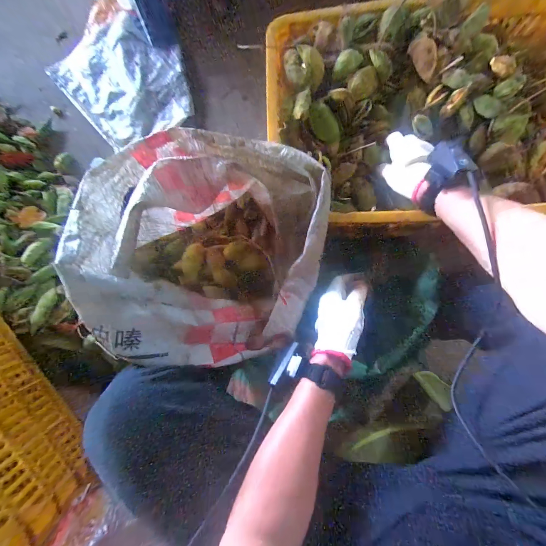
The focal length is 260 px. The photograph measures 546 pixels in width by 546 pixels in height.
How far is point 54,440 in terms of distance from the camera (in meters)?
0.545

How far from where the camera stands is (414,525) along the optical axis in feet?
0.879

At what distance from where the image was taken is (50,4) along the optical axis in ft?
3.450

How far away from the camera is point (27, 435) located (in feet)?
1.630

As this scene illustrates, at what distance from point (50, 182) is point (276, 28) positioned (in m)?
0.815

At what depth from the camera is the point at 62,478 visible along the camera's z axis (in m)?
0.515

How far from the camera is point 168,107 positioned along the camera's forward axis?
2.860ft

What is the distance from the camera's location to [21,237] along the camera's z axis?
0.682 meters

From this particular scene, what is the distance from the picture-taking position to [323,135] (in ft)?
1.640

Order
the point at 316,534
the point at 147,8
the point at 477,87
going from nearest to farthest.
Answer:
the point at 316,534, the point at 477,87, the point at 147,8

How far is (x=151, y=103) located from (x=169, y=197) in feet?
2.420

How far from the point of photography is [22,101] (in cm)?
92.9

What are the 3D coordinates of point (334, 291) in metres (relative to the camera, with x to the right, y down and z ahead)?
(0.095, 0.028, 0.393)

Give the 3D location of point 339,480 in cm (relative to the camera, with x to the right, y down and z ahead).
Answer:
(7.7, 24.0, 29.7)

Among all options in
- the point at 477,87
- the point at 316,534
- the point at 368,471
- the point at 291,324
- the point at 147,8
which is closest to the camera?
the point at 316,534

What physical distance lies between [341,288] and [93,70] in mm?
1200

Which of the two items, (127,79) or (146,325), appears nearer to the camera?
(146,325)

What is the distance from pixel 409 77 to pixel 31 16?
152.3cm

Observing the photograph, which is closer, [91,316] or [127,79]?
[91,316]

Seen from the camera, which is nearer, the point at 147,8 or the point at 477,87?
the point at 477,87

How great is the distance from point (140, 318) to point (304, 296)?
23.1cm

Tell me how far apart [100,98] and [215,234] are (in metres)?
0.744

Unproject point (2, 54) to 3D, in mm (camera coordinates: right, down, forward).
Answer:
(-1067, -864, 1014)
